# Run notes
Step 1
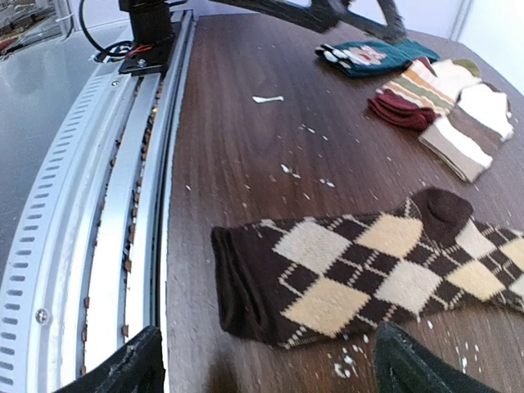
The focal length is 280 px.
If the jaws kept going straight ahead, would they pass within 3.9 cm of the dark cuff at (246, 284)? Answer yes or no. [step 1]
Yes
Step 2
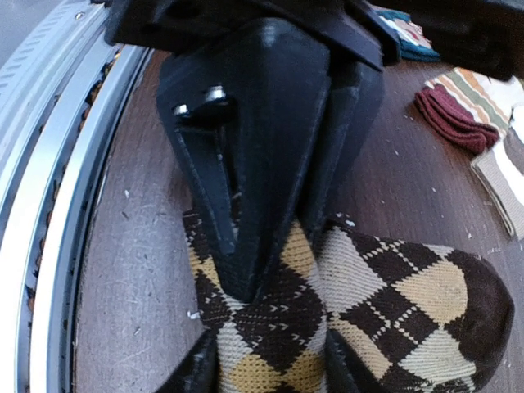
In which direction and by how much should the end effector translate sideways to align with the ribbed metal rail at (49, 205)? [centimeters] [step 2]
I'd say 11.2 cm left.
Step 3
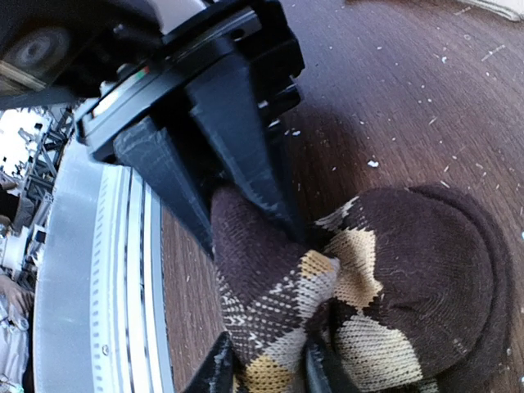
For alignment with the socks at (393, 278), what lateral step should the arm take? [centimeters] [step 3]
Probably 3.8 cm right.
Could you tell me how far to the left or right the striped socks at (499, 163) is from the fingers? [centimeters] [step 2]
18.9 cm right, approximately.
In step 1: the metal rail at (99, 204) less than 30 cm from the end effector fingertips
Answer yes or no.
Yes
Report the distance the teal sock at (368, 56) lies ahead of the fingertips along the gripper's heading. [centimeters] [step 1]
35.1 cm forward.
